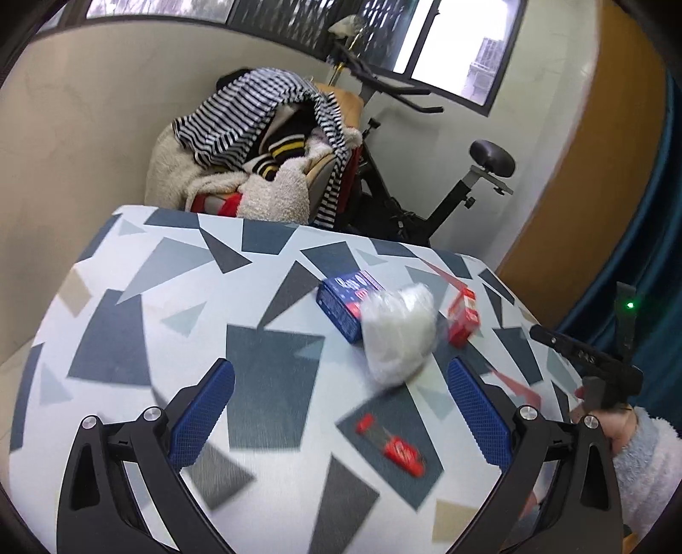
Query: When you look at this picture and think about how far things are from the camera, which would you say is nearer, the small red wrapper at pixel (390,445) or the table at pixel (128,273)?
Result: small red wrapper
Query: I'd like the distance from the camera to the spot at pixel (501,422). (Unit: meters) Digits only.
Result: 0.064
Query: Looking at this photo, what's the depth of the spot at pixel (177,321)? (Unit: meters) Digits only.
Result: 0.260
Query: Please tell me the depth of the red carton at pixel (463,315) as seen from the camera. (Unit: meters) Digits only.
Result: 0.361
Query: Distance from camera: which is greater, the blue box at pixel (341,305) or the spot at pixel (436,302)?
Result: spot at pixel (436,302)
Query: Find the distance between the spot at pixel (440,214) and the camera. (Unit: meters) Digits only.
Result: 0.998
Query: Which of these is closer to the viewer: the spot at pixel (454,458) or the spot at pixel (437,285)?
Result: spot at pixel (454,458)
Query: how far the red carton at pixel (463,315) from the blue box at pixel (341,305)
(Unit: meters) Digits only.
Result: 0.190
